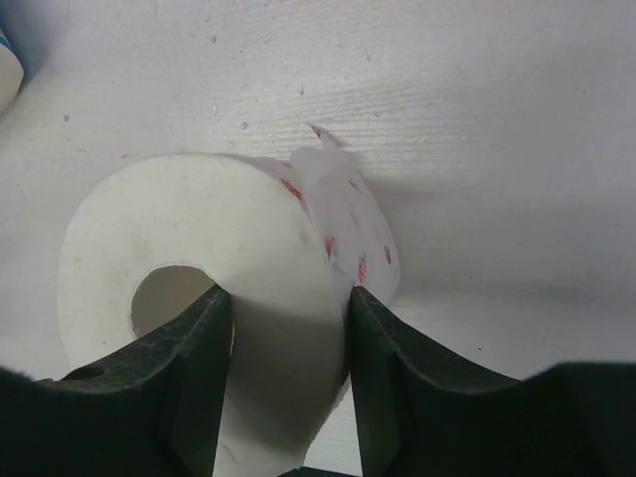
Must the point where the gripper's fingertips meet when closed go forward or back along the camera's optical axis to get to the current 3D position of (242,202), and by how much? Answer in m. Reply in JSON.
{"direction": "back", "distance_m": 0.026}

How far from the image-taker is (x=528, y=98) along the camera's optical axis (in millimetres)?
204

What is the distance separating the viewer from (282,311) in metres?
0.124

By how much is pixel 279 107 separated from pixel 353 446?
19.9 cm

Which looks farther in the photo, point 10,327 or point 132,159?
point 10,327

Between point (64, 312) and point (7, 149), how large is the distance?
21.9 centimetres

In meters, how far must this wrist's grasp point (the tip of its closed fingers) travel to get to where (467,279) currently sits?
0.113

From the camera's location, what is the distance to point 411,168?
0.731ft

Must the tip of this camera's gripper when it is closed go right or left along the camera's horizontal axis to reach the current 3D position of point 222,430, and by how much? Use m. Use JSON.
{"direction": "left", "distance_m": 0.020}

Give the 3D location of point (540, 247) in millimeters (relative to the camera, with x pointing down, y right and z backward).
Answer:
(4, 106, -211)

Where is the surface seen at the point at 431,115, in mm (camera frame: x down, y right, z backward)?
(-61, 56, -217)

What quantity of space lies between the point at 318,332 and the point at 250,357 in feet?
0.075

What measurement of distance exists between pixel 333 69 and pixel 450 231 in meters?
0.104

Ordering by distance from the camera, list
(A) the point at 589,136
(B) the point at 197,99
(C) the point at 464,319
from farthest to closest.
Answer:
(B) the point at 197,99 > (C) the point at 464,319 > (A) the point at 589,136

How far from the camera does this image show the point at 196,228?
0.420 feet

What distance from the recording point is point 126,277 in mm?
139

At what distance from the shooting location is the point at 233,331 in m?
0.129

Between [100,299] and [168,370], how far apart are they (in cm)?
8.6

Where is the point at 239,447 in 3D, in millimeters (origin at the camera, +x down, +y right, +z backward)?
(65, -24, -132)

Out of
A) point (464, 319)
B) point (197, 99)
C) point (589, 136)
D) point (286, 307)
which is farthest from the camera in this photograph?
point (197, 99)

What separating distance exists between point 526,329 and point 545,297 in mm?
18

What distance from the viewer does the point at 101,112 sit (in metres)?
0.271

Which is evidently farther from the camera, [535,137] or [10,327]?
[10,327]

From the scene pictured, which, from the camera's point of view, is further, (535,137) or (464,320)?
(464,320)

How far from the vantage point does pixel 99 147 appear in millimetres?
275

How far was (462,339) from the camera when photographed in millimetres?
227

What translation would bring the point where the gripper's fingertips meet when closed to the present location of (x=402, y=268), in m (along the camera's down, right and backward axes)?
(-0.002, 0.055, -0.081)
